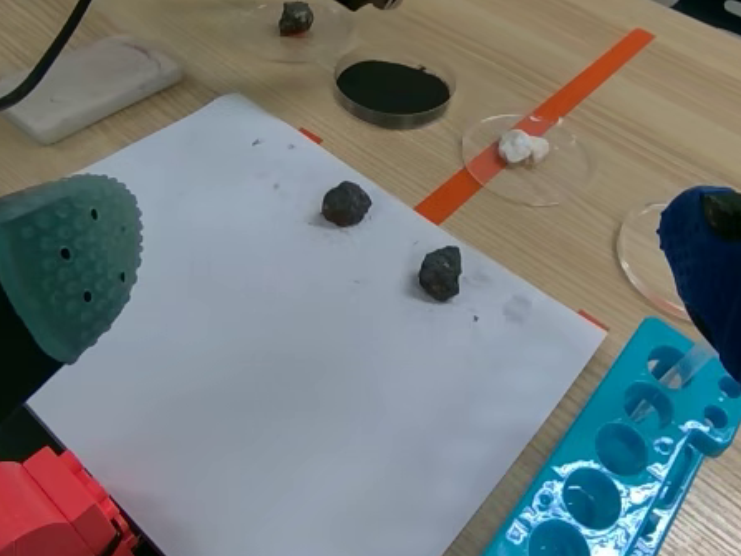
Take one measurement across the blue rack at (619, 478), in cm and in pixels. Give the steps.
Physical span ≈ 4.9 cm
Edges: (554, 450), (668, 529)
Apparent span = √((668 − 554)² + (529 − 450)²) = 139 px
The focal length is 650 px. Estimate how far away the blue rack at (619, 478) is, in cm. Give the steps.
Depth = focal length × physical span / apparent span = 650 × 4.9 / 139 = 22.9 cm
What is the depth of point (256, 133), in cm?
42.8
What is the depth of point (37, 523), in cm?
20.1
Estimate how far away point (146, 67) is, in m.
0.450
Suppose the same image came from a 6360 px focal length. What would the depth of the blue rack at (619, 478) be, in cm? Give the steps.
Depth = focal length × physical span / apparent span = 6360 × 4.9 / 139 = 224.2 cm
